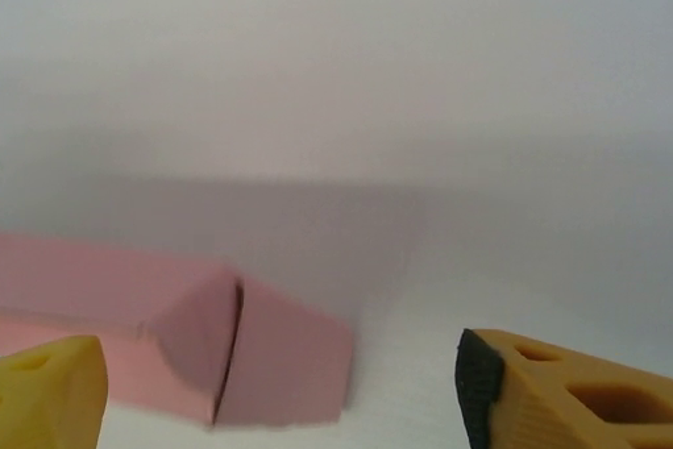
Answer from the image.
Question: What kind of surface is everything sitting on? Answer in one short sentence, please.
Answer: It looks like a plain, pale white or grey surface.

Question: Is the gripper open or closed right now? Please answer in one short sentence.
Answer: The gripper is open, with a wide gap between its two fingers.

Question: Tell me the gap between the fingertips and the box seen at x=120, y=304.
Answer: About 65 mm

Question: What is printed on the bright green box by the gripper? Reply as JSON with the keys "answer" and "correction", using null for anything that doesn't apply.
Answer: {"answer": null, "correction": "The box is pink, not bright green, and no printing can be seen on it."}

